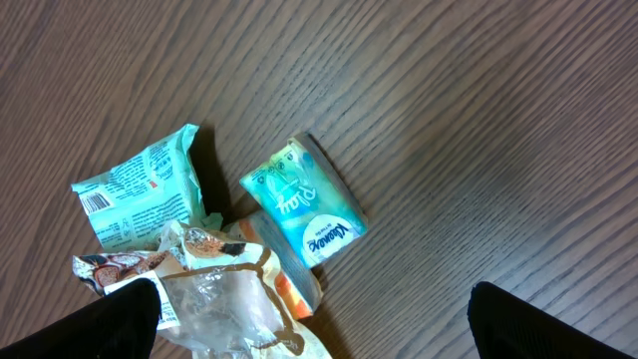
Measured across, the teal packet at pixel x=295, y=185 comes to 49 mm.
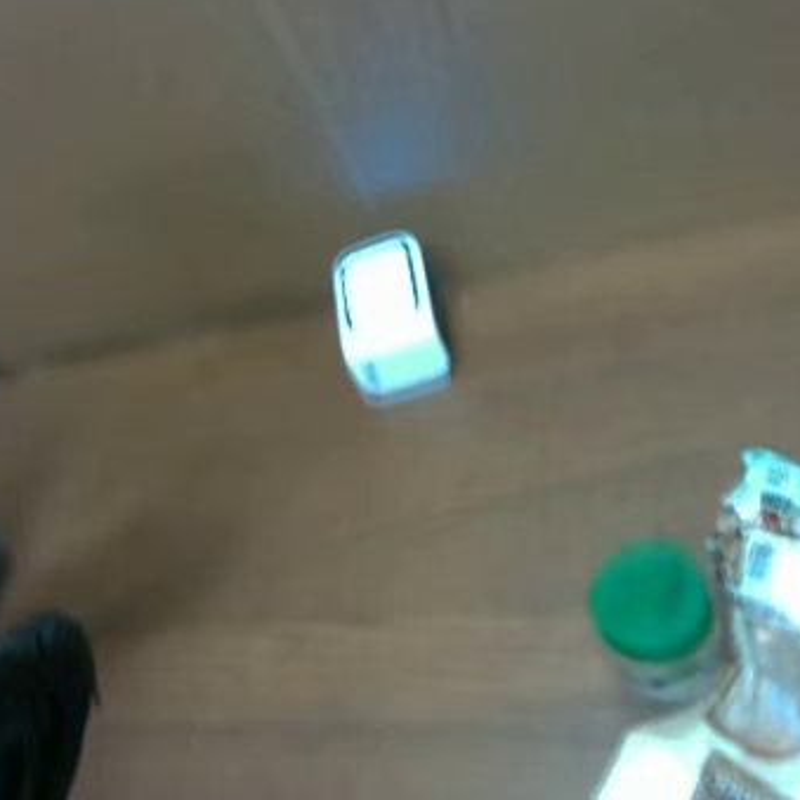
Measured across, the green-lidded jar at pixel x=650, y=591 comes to 59 mm.
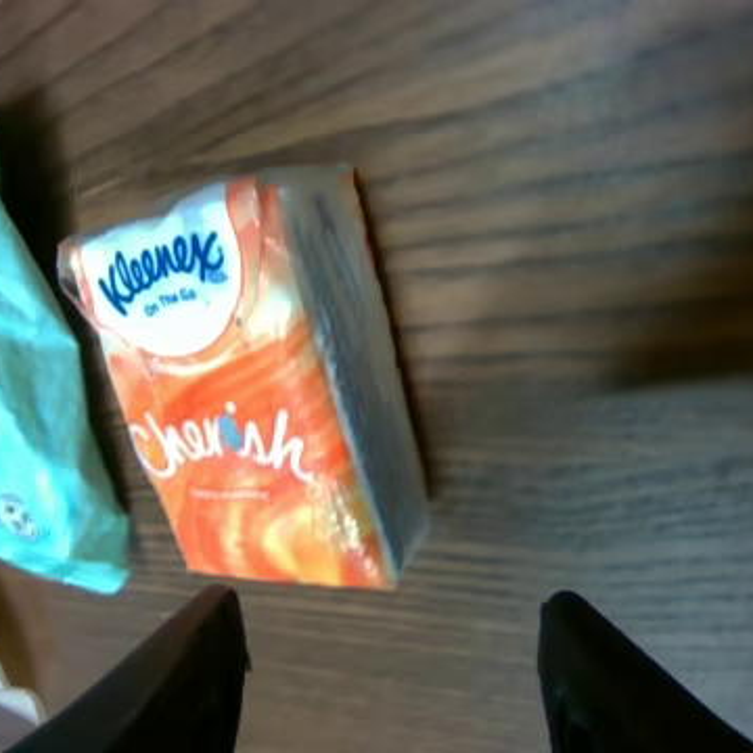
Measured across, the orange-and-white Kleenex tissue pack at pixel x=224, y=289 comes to 52 mm.
